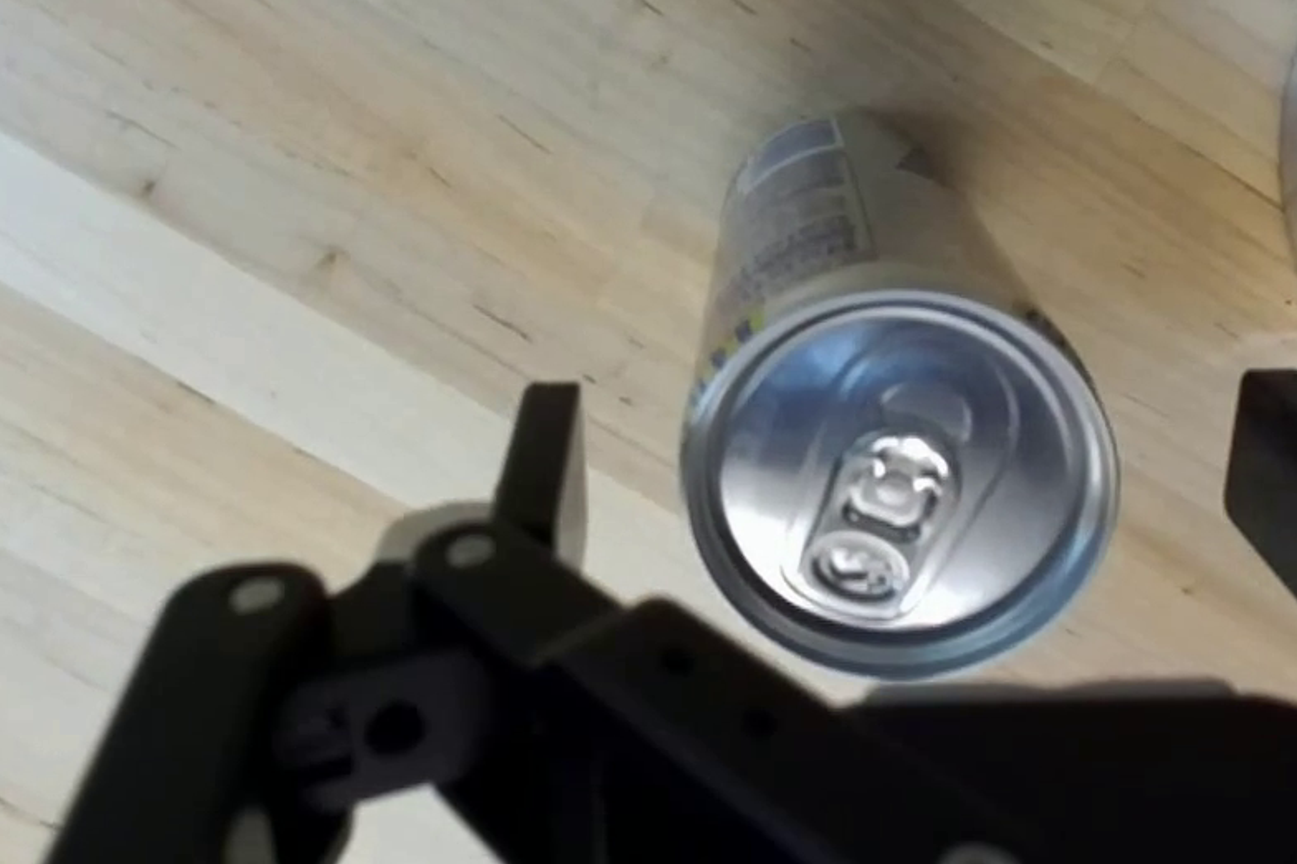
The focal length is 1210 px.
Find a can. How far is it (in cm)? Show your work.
Position in the image: (900, 449)
Endpoints: (697, 537), (1027, 293)
Size in pixels = √((1027 − 697)² + (537 − 293)²) = 410 px
Real size ≈ 5.1 cm
Distance from the camera = focal length × real size ÷ size in pixels = 1210 × 5.1 ÷ 410 = 15.1 cm
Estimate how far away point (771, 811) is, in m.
0.07
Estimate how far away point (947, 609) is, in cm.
15.0
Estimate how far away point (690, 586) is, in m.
0.30
